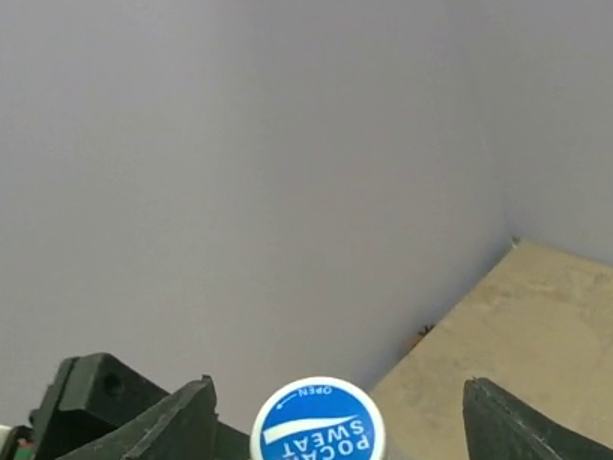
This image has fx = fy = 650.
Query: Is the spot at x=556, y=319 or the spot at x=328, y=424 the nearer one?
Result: spot at x=328, y=424
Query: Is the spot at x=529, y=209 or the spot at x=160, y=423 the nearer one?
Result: spot at x=160, y=423
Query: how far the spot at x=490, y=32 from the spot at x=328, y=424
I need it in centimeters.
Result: 74.8
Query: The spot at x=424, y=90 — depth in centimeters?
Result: 83.1
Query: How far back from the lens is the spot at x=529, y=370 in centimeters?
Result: 79.1
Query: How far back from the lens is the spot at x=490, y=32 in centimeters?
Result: 79.0
